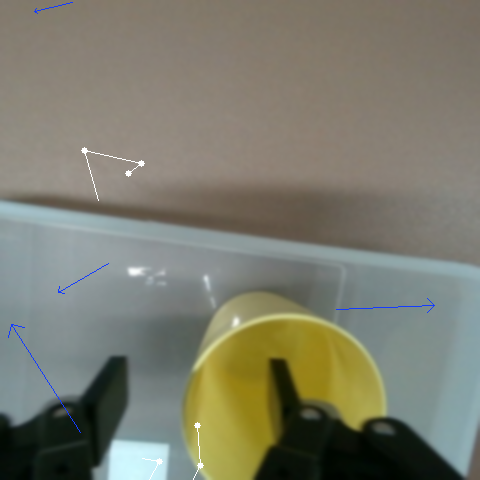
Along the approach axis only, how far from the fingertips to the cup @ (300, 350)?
4.9 cm.
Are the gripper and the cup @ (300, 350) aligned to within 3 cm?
Nope.
